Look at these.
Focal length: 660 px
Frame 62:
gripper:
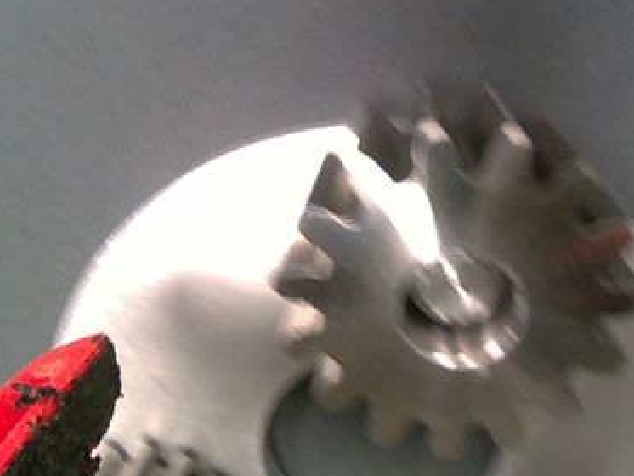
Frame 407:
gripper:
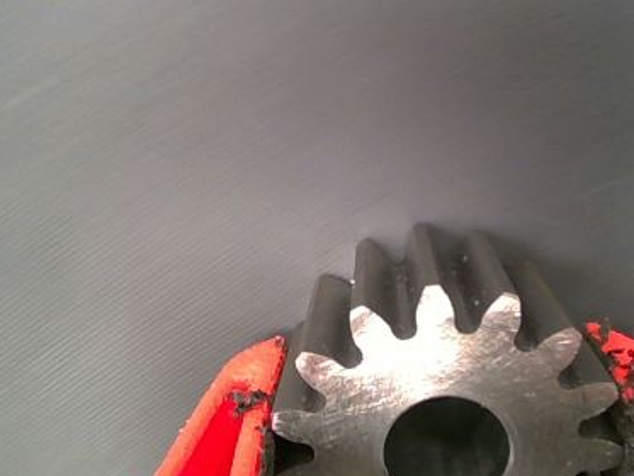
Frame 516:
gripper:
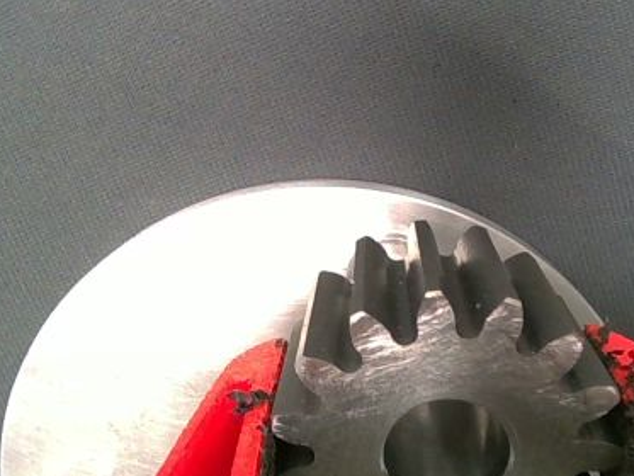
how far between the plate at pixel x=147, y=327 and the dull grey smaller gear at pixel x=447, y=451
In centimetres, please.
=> 7.2 cm.
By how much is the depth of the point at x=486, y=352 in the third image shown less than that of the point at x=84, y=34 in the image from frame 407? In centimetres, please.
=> 2.1 cm.
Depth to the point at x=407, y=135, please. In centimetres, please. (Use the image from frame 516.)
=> 12.6 cm.
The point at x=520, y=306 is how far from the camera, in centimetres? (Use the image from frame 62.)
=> 8.7 cm.
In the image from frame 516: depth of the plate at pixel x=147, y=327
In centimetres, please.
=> 13.4 cm.
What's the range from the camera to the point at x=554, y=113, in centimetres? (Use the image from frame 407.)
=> 9.0 cm.
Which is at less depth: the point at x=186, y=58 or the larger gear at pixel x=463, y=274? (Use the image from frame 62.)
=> The larger gear at pixel x=463, y=274.
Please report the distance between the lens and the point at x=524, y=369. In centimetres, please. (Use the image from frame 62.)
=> 9.0 cm.
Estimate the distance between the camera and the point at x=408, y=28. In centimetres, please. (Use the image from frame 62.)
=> 10.6 cm.
